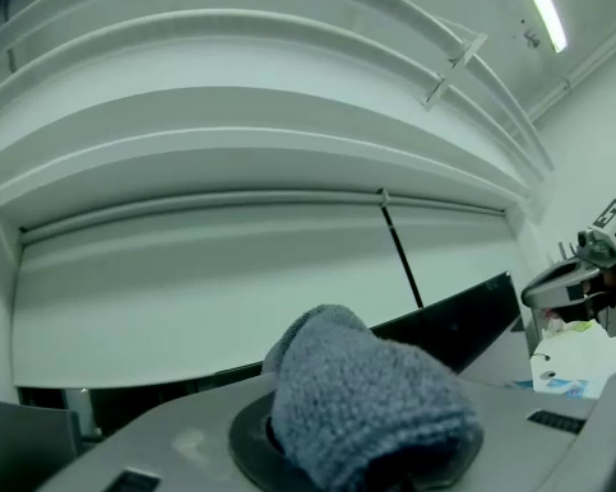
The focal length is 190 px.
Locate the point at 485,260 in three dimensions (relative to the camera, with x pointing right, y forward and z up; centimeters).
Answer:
(120.5, 98.2, -7.4)

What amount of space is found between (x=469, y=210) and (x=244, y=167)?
1572mm

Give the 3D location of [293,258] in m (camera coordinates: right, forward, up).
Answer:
(-0.050, 0.684, -0.042)

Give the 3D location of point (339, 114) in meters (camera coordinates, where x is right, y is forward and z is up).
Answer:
(0.113, 0.723, 0.553)

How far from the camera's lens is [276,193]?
0.747m

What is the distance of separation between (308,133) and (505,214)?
85.63 inches

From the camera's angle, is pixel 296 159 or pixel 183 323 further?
pixel 296 159

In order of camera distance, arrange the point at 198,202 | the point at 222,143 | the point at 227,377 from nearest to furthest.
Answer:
1. the point at 227,377
2. the point at 222,143
3. the point at 198,202

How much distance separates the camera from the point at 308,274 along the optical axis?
0.665 meters

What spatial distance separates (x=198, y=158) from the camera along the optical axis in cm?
57.3

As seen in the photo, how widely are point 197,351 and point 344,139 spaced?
0.900 metres

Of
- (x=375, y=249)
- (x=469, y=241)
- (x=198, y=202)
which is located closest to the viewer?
(x=198, y=202)

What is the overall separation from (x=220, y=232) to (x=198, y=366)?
1.410 feet

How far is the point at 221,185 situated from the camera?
0.696 meters

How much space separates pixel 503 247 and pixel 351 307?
1.601 m

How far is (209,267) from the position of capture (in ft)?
1.987

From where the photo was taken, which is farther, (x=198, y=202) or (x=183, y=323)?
(x=198, y=202)

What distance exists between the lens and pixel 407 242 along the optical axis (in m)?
0.851

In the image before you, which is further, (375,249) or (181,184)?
(375,249)

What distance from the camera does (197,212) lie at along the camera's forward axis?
683 millimetres

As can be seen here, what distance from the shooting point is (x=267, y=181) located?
29.04 inches

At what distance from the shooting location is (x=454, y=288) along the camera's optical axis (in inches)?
31.35

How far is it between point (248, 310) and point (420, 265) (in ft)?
2.497
